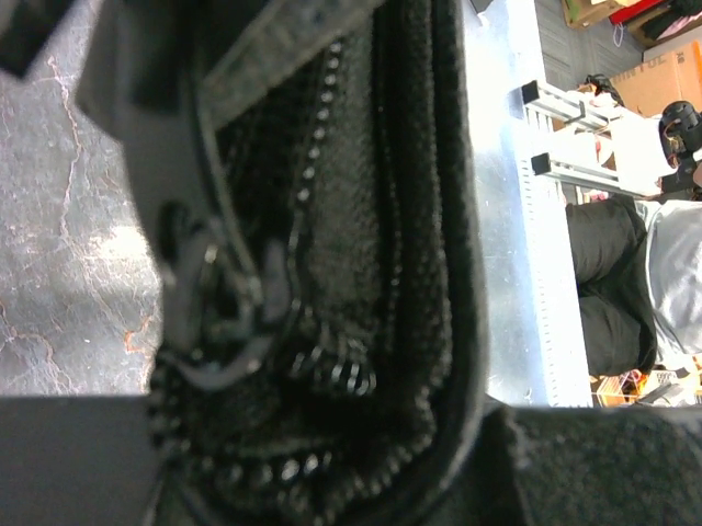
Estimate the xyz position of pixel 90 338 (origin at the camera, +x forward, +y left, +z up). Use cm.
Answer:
(27.3, 17.1, -4.7)

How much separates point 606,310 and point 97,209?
0.879 m

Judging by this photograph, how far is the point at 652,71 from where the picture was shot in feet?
9.211

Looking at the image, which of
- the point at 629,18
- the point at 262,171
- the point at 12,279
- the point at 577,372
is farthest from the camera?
the point at 629,18

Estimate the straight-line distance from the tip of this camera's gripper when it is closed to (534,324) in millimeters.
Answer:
515

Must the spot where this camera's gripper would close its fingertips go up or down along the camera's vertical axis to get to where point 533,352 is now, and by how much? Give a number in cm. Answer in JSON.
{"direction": "down", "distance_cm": 10.1}

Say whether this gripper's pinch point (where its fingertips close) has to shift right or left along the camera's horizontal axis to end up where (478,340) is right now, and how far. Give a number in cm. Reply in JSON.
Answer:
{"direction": "right", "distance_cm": 2.1}

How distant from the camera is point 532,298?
600 mm

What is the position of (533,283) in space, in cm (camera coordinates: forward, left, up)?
(60.7, -24.9, -2.6)

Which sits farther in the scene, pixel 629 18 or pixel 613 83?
pixel 629 18

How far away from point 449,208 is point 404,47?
1.30 inches

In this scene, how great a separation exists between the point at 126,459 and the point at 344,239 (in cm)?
4.8

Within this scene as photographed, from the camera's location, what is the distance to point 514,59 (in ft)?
2.151

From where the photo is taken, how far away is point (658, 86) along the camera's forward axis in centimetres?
274.0

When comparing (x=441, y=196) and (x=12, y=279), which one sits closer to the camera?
(x=441, y=196)

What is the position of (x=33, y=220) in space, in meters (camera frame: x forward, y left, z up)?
(0.262, 0.200, 0.027)

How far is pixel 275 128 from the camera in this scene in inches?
2.69

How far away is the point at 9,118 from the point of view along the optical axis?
262mm

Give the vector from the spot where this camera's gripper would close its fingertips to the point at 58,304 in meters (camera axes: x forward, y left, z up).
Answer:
(0.115, 0.184, -0.006)

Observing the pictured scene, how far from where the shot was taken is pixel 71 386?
0.864ft

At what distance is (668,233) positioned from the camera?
0.857 metres

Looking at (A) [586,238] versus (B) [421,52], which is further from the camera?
(A) [586,238]

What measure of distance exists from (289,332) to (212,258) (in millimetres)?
16

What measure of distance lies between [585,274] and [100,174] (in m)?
0.819

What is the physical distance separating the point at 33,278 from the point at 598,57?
3679 millimetres

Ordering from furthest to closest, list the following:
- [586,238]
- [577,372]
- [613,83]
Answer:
1. [613,83]
2. [586,238]
3. [577,372]

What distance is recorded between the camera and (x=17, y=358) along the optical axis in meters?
0.249
